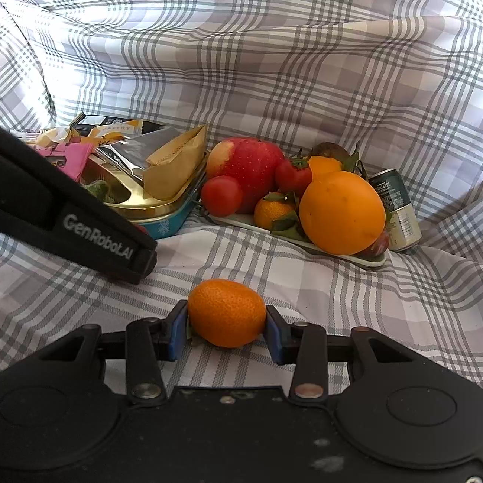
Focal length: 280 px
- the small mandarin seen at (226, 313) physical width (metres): 0.037
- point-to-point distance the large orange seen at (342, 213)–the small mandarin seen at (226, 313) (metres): 0.123
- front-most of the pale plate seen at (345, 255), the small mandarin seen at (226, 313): small mandarin
